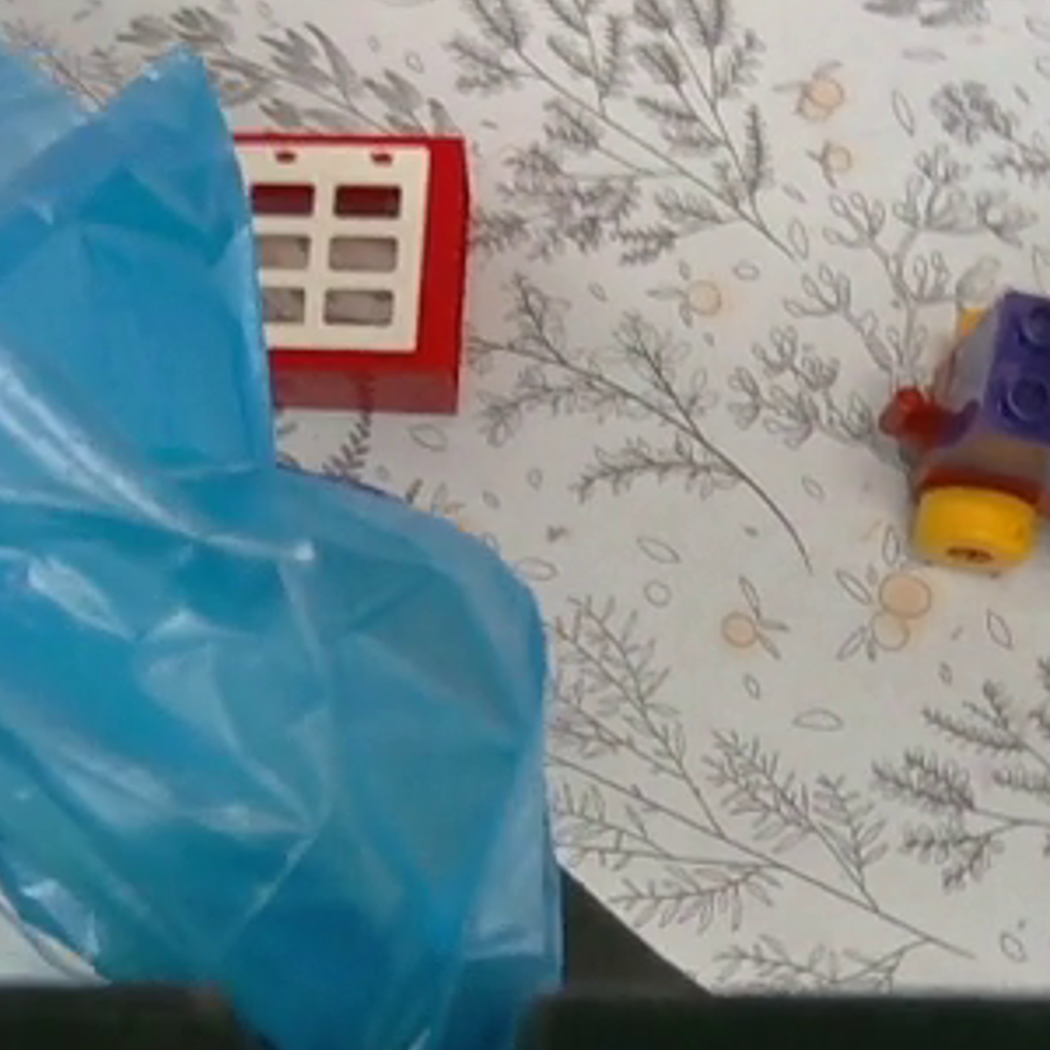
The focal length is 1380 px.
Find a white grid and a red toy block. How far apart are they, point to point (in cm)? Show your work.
White grid: pixel (309, 278), depth ≈ 34.0 cm
Red toy block: pixel (355, 211), depth ≈ 34.4 cm
Offset across the image ≈ 2.1 cm
Depth offset = 34.4 - 34.0 = 0.4 cm
Straight-line distance = √(offset across the image² + depth offset²) = √(2.1² + 0.4²) = 2.1 cm
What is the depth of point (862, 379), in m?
0.359
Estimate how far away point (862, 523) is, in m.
0.351
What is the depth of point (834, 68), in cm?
37.8
